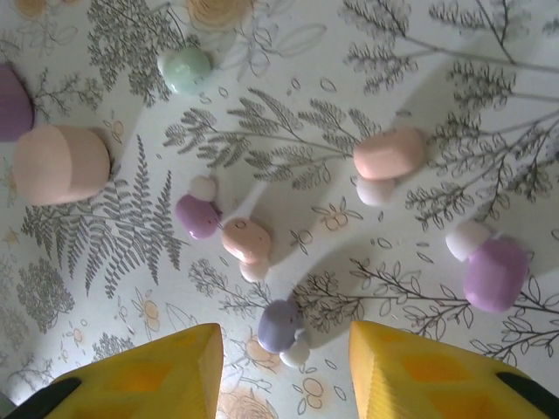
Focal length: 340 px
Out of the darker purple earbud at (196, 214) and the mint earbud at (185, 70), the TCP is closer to the darker purple earbud.
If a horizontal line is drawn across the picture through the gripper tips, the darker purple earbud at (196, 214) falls above it.
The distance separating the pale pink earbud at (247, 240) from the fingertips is 5 cm.
